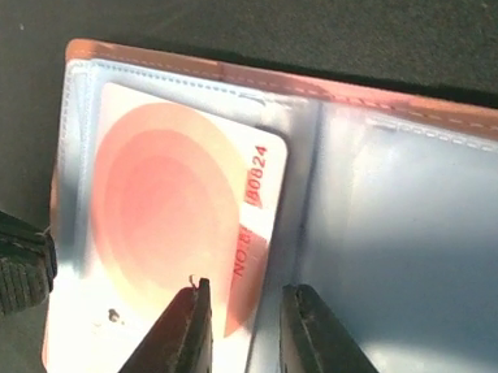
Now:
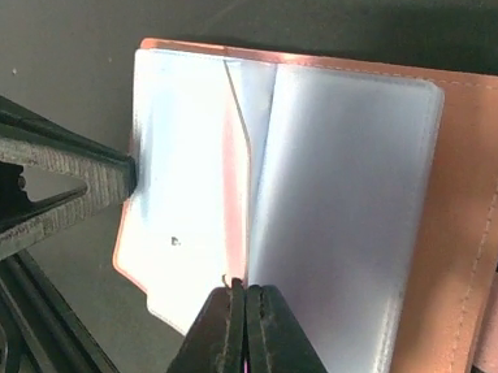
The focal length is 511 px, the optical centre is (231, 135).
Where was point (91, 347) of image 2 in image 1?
out of view
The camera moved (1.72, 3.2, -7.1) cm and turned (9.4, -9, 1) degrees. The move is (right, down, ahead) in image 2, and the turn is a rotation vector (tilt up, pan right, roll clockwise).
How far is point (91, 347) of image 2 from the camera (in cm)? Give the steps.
Same point in image 1: out of view, so can't triangulate
Depth ≈ 25.7 cm
